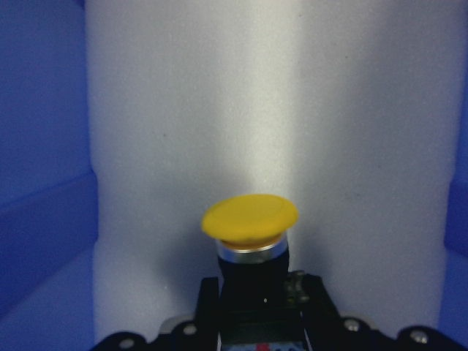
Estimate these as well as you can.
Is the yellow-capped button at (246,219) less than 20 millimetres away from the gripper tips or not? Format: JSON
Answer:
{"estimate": false}
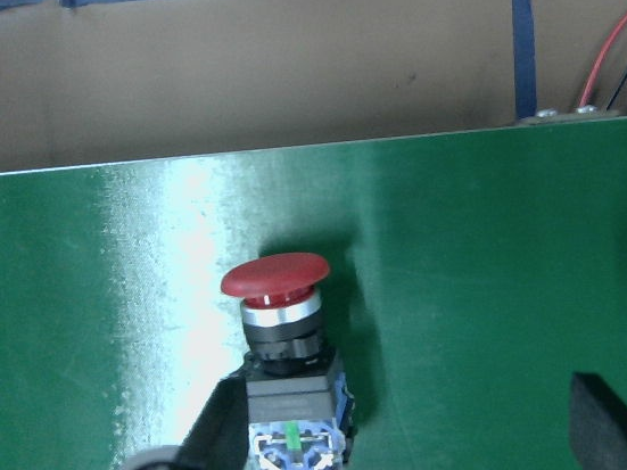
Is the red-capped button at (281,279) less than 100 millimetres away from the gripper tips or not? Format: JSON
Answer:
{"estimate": true}
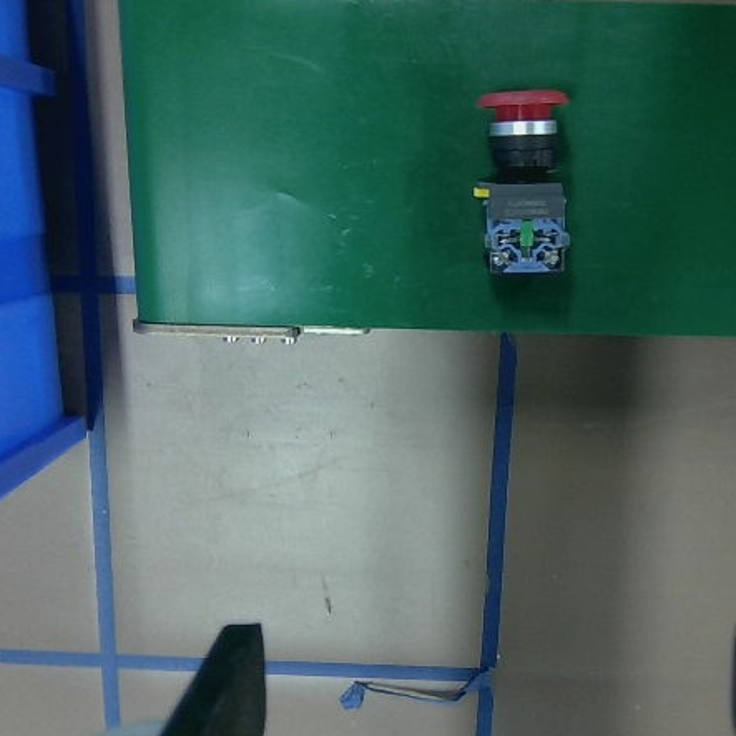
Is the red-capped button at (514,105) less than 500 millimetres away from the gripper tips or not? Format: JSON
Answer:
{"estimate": true}
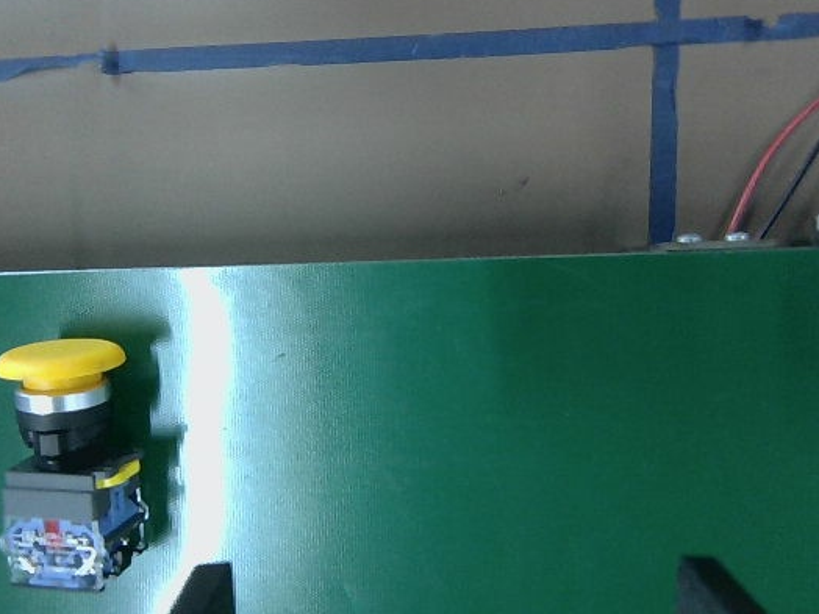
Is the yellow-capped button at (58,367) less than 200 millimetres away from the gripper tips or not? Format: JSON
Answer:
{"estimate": true}
